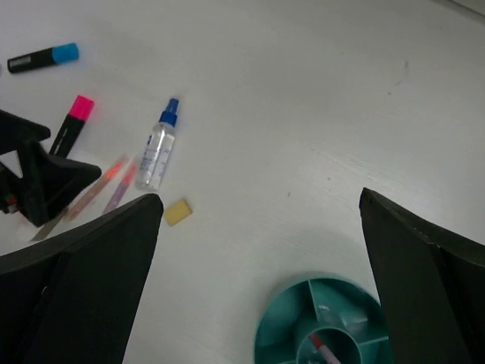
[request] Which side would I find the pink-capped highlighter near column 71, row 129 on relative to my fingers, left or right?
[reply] Left.
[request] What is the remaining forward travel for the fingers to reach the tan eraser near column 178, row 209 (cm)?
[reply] Approx. 16.2 cm.
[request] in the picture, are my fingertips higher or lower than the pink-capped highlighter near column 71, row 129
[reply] Lower.
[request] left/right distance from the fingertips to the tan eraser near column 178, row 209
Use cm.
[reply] Left 11.8 cm.
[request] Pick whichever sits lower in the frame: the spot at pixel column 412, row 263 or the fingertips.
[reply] The spot at pixel column 412, row 263.
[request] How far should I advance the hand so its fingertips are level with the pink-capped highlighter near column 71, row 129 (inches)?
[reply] Approx. 10.4 in.
